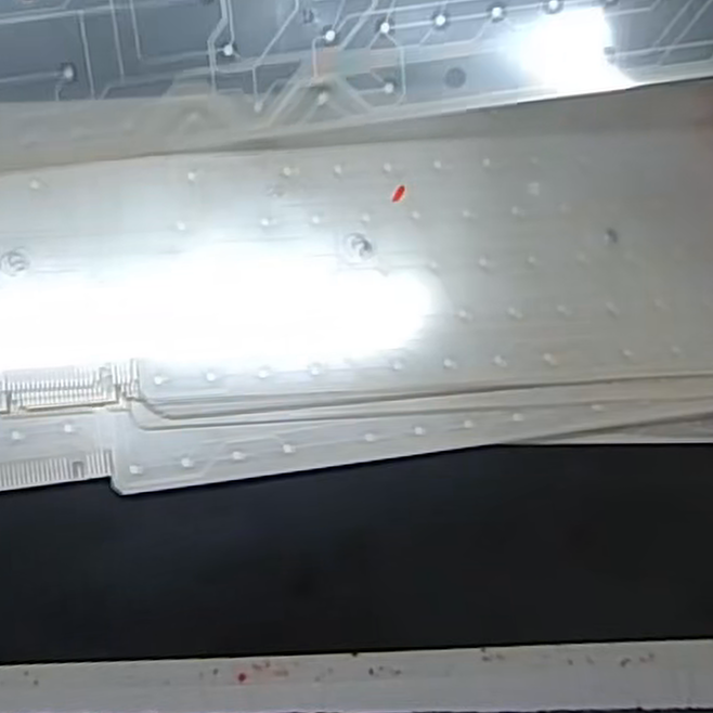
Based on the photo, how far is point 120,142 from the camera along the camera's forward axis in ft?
0.980

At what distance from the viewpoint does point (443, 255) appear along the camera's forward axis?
320mm

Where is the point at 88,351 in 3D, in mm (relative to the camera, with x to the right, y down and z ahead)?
(-96, -2, 288)

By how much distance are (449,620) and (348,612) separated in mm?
39

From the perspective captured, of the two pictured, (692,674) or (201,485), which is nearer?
(201,485)

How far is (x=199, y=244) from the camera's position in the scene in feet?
0.989

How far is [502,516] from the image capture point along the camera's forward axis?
33.1 cm

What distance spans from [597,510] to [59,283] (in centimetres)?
22.4

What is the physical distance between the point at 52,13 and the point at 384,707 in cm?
27.6

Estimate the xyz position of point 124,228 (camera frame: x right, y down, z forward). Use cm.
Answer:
(-8.5, -4.6, 29.7)

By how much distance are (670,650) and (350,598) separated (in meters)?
0.126

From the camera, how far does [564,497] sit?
13.39 inches

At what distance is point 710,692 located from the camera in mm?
340

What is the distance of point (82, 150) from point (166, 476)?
0.122 m

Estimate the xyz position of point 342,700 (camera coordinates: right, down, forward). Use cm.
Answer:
(-0.6, 12.8, 30.7)

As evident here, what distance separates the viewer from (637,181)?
1.127 feet

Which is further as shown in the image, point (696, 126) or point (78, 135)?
point (696, 126)

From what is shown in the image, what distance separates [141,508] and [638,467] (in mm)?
195

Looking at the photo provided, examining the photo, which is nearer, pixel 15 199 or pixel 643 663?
pixel 15 199

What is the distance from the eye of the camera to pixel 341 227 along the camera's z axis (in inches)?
12.35

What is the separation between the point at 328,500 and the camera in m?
0.311
